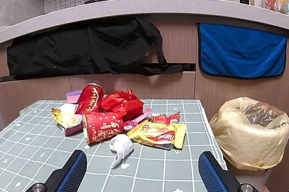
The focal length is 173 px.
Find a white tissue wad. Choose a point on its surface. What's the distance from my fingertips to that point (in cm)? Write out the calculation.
Where the fingertips would meet: at (141, 150), depth ≈ 13.1 cm
White tissue wad: at (121, 144), depth ≈ 30.6 cm
Ahead = object depth - fingertip depth = 30.6 - 13.1 = 17.5 cm
Right of the fingertips ≈ -3.6 cm
Down from the fingertips ≈ 3.7 cm
Straight-line distance = sqrt(ahead^2 + right^2 + down^2) = sqrt(17.5^2 + (-3.6)^2 + 3.7^2) = 18.2 cm
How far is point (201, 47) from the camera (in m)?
0.493
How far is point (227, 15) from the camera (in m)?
0.432
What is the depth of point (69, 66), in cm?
56.3
